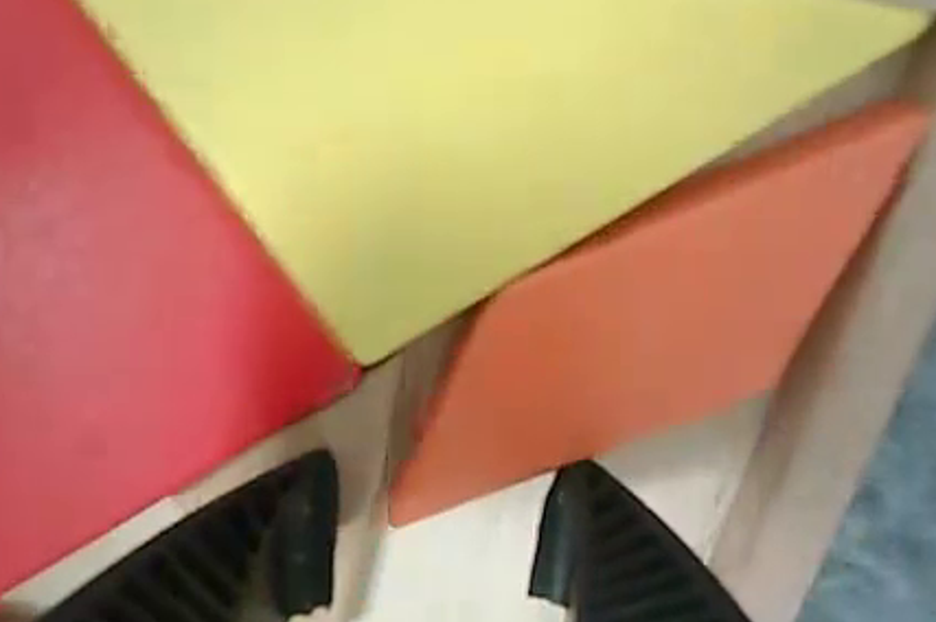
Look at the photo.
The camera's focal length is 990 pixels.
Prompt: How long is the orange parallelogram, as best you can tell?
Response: 7.7 cm.

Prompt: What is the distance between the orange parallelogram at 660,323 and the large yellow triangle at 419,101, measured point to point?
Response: 4.4 cm.

